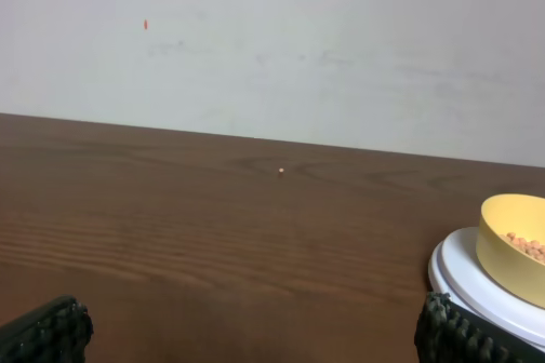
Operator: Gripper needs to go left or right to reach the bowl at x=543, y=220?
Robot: It's right for the bowl at x=543, y=220.
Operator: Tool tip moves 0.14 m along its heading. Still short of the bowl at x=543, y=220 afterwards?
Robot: Yes.
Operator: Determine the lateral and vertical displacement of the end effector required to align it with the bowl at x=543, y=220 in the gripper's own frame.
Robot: Shift 0.273 m right and 0.096 m down.
